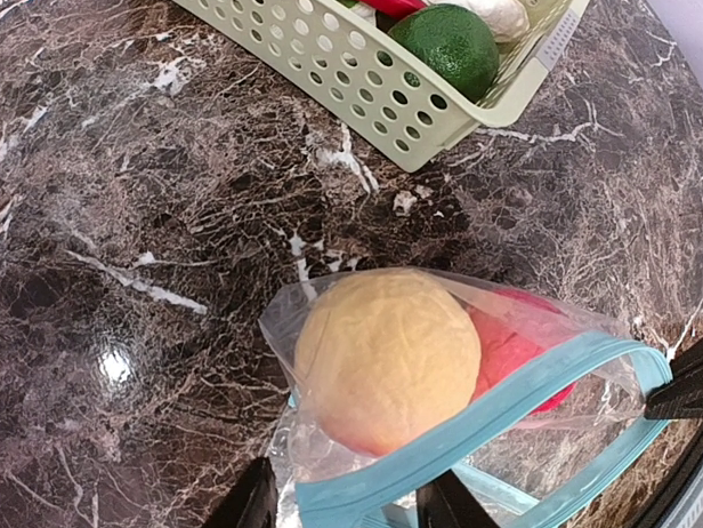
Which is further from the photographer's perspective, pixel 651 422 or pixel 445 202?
pixel 445 202

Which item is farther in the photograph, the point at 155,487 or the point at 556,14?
the point at 556,14

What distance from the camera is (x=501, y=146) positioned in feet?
0.815

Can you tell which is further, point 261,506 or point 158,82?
point 158,82

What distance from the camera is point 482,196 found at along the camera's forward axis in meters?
0.236

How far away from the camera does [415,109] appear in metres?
0.167

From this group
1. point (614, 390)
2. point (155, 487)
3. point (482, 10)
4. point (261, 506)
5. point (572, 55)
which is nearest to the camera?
point (261, 506)

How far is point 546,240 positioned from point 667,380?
5.95 inches

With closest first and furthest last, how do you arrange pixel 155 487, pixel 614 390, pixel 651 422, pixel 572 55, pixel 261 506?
pixel 261 506
pixel 651 422
pixel 155 487
pixel 614 390
pixel 572 55

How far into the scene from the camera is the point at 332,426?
0.128 meters

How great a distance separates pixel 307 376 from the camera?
0.439 feet

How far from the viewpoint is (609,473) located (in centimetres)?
11.2

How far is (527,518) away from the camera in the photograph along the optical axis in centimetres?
11.0

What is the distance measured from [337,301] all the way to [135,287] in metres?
0.108

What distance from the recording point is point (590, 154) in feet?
0.901

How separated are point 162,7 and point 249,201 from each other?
15.9cm

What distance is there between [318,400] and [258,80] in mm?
182

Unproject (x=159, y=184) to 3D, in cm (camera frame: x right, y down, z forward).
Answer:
(-10.2, -4.2, 18.8)

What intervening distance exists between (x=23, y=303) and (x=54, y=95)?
128 millimetres

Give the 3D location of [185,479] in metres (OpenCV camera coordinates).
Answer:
(-0.084, 0.110, 0.166)

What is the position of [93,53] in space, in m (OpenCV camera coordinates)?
(-0.164, -0.136, 0.187)

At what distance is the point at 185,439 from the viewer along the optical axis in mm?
171

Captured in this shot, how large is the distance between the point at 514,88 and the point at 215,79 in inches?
6.49
